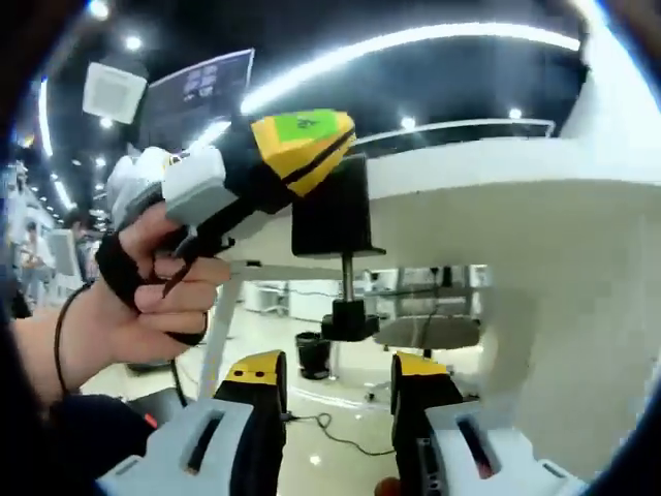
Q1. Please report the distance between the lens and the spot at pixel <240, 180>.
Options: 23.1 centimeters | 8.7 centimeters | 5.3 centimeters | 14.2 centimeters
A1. 8.7 centimeters

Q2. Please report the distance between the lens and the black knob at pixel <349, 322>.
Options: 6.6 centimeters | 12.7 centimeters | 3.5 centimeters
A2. 12.7 centimeters

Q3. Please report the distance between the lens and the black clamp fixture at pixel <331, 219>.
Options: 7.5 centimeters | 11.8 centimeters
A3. 11.8 centimeters

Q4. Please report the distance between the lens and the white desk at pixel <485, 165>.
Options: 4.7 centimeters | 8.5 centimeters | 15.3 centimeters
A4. 8.5 centimeters

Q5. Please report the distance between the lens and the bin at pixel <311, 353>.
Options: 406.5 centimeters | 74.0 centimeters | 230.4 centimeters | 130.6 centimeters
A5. 130.6 centimeters

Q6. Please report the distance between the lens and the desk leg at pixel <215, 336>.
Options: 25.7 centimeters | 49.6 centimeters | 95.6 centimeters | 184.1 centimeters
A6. 49.6 centimeters

